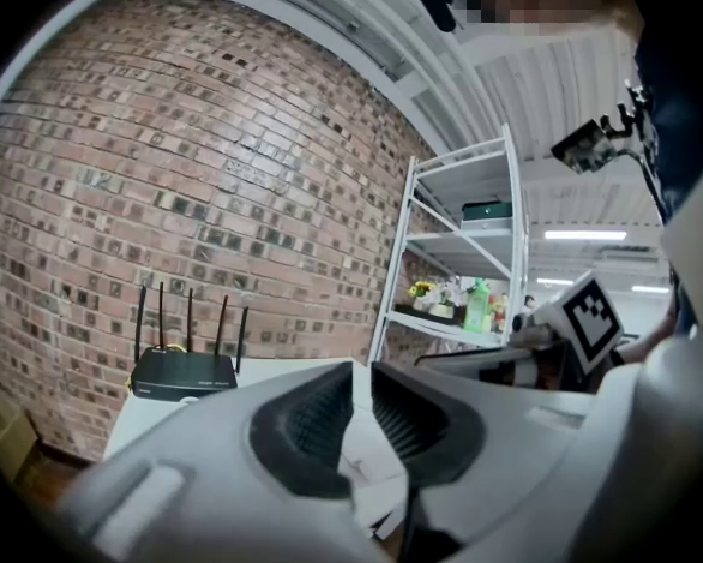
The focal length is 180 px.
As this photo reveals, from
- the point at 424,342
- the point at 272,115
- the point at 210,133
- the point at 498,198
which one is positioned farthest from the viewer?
the point at 424,342

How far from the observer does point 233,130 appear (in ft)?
1.449

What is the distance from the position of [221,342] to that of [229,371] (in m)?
0.177

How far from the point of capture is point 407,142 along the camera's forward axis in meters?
0.978

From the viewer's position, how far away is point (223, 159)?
1.473 ft

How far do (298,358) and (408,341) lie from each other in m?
0.757

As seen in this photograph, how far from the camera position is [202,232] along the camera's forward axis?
0.454 metres

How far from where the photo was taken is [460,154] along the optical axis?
2.338 ft

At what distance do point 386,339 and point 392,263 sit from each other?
43.8cm

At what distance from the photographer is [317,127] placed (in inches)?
24.52

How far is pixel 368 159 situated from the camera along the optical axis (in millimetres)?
807

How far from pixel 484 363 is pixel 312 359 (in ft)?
2.373

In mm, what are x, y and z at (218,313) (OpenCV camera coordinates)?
(-432, 109, 510)

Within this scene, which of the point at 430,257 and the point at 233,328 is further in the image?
the point at 430,257

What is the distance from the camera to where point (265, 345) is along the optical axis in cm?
61.3

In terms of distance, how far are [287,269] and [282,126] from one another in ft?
1.851

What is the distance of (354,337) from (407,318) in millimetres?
271

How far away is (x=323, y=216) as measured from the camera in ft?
2.302

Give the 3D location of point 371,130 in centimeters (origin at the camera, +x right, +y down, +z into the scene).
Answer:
(10.7, -81.6, 79.4)

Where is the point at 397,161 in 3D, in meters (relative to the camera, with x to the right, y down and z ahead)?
(0.276, -0.716, 0.936)

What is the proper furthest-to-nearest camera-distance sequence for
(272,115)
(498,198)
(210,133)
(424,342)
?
(424,342) > (498,198) > (272,115) > (210,133)

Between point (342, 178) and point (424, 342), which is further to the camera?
point (424, 342)
